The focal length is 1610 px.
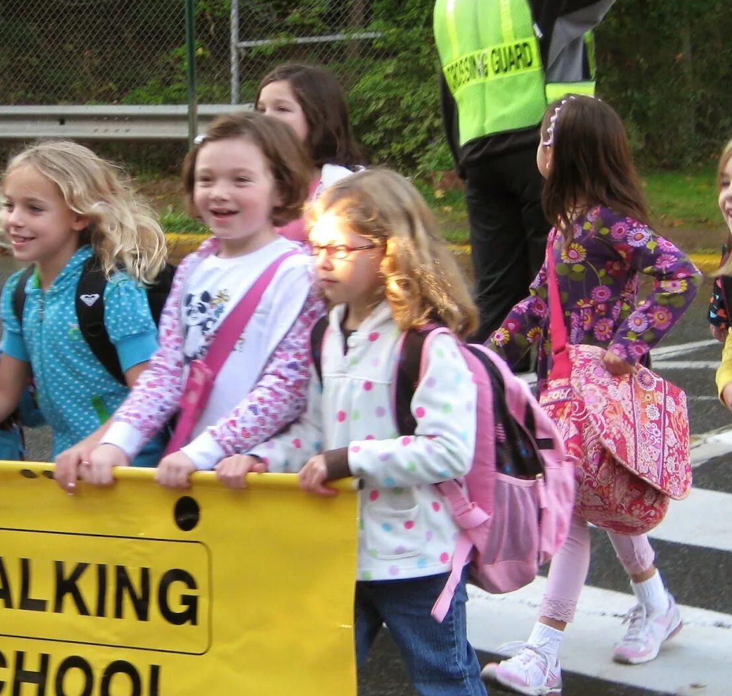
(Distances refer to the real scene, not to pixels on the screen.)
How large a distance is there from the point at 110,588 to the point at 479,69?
11.8ft

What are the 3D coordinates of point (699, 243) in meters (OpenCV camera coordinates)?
(2.71, -0.85, 13.25)

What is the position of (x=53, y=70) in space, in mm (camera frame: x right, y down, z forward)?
(-3776, -3357, 19410)

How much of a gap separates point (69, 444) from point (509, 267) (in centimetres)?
293

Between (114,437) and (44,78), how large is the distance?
54.0 feet

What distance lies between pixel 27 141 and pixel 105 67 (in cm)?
142

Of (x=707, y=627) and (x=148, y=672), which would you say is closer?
(x=148, y=672)

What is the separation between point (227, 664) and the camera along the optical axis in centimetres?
355

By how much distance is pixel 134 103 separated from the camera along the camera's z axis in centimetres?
1926

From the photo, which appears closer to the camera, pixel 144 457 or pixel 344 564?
pixel 344 564

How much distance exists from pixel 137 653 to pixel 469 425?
96 centimetres

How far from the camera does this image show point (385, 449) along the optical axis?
3301 mm

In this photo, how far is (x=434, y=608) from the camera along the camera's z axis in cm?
341

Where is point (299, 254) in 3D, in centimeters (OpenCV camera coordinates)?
(-16, -22, 387)

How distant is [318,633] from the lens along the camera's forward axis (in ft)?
11.4

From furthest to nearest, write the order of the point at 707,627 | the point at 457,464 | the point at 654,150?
1. the point at 654,150
2. the point at 707,627
3. the point at 457,464

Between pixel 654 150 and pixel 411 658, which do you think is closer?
pixel 411 658

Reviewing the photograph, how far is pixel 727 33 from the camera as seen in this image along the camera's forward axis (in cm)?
1851

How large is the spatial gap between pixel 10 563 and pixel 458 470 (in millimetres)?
1164

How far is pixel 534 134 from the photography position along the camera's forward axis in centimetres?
649

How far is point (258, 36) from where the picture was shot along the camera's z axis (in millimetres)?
18123

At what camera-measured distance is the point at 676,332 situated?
10.3 metres

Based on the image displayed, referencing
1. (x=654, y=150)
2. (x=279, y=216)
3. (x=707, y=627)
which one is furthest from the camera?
(x=654, y=150)
